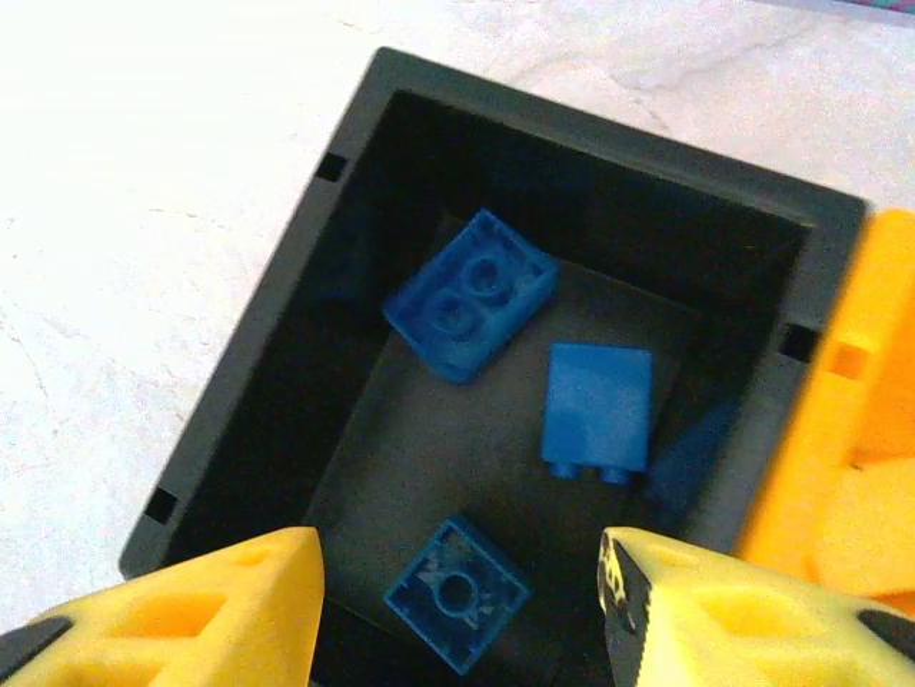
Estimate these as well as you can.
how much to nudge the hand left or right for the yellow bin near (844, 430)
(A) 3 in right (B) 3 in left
A

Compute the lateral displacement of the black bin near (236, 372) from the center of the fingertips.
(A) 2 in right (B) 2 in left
B

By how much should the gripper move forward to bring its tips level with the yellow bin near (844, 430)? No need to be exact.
1 in.

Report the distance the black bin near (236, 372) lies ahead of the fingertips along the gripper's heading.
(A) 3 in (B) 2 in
B

